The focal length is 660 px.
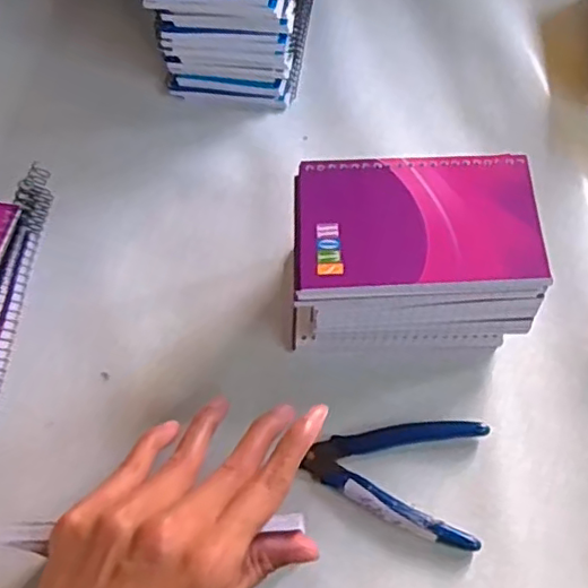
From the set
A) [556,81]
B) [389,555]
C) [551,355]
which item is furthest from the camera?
[556,81]

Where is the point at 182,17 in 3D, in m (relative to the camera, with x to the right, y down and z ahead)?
(-0.076, -0.194, 0.462)

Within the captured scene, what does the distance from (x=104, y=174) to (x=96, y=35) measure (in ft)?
0.484

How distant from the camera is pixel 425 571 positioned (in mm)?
365

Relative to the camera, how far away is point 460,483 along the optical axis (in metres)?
0.383

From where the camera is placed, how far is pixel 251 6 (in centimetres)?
44.0

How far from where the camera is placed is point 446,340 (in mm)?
410

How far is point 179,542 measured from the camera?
0.920 feet

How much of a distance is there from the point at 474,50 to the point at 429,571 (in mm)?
401

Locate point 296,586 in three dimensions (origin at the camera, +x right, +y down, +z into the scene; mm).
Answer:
(4, 154, 369)

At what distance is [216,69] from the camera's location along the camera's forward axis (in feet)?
1.657

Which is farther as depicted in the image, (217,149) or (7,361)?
(217,149)

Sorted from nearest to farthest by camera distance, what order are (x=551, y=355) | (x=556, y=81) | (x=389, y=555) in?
(x=389, y=555), (x=551, y=355), (x=556, y=81)

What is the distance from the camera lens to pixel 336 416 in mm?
401

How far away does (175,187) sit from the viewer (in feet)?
1.618

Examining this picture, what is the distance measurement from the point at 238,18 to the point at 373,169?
6.82 inches

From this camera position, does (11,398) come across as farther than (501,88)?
No

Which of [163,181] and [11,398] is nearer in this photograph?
[11,398]

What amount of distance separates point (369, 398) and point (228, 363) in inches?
3.56

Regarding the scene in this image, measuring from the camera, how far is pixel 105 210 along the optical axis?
0.491 m

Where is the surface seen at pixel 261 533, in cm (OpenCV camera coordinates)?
(-1.2, 10.4, 30.5)

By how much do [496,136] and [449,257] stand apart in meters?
0.195

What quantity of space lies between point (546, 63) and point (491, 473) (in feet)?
1.095
